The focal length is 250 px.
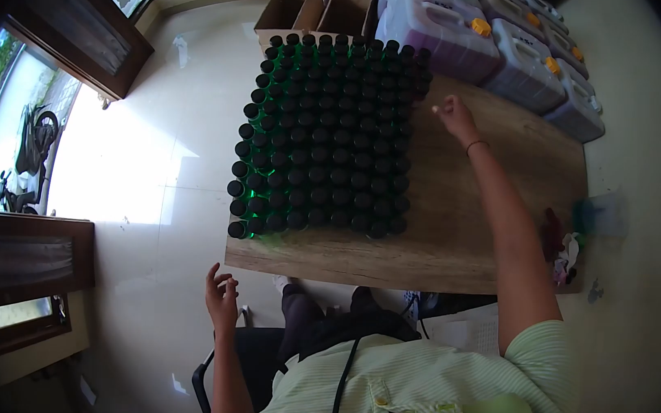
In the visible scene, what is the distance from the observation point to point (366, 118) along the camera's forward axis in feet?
1.62

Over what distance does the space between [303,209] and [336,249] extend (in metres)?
0.14

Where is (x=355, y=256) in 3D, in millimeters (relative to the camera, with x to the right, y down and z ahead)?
(56, 111, 547)

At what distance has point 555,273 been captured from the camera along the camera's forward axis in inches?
21.58

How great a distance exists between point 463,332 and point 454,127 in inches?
34.23

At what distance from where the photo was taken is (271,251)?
0.55 metres

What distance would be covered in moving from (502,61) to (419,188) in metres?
0.47

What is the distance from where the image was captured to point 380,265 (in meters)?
0.54

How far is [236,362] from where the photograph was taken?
0.37 m

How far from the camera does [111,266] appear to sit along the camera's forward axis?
131.0 cm

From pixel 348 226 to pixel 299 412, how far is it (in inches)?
13.41

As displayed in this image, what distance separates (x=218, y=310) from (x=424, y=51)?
0.74m

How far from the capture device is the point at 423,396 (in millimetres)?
170

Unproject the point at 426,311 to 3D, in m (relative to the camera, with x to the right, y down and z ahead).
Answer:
(0.415, 0.449, 0.961)

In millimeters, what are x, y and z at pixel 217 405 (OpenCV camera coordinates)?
(-191, 327, 288)

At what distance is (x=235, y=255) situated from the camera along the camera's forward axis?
542 mm

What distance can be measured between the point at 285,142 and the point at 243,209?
0.16m

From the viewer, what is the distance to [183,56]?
2.01m
